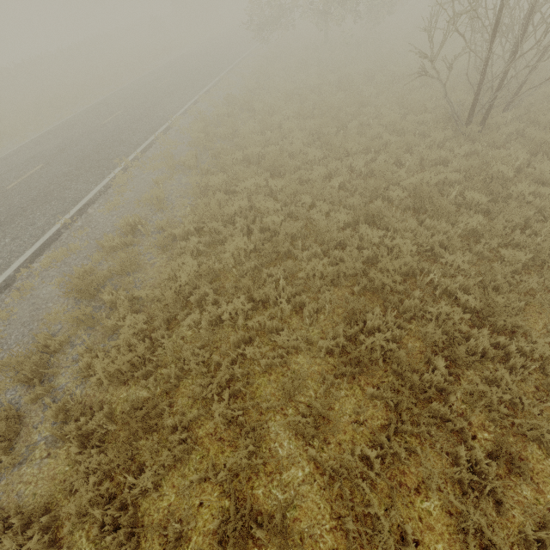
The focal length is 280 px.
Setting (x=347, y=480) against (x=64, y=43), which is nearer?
(x=347, y=480)

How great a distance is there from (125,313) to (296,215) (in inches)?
179

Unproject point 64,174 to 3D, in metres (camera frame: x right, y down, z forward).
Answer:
(-7.71, -3.71, 10.09)

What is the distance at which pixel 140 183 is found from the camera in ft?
30.9

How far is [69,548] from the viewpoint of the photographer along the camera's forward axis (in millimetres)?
3416

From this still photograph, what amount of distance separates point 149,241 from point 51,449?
4656 millimetres

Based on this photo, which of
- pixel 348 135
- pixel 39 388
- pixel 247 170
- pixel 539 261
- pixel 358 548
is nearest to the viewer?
pixel 358 548

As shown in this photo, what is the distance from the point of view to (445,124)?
852cm

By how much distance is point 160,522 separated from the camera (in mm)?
3518

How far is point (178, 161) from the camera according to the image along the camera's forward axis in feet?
32.9

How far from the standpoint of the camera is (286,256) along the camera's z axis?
20.8 ft

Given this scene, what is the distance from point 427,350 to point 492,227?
3.56 metres

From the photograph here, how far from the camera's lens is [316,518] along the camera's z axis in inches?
132

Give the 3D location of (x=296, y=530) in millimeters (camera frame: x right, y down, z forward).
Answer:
(264, 3078, 3311)

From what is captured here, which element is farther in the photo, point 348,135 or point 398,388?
point 348,135

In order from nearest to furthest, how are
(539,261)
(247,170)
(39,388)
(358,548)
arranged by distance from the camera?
(358,548) → (39,388) → (539,261) → (247,170)

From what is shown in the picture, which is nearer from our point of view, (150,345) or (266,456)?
(266,456)

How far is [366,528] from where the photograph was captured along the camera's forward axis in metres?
3.09

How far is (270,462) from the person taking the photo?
143 inches

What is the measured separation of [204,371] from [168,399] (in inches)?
27.6

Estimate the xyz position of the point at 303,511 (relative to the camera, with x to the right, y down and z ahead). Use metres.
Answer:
(0.36, 2.94, 3.42)

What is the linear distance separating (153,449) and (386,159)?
29.3 feet
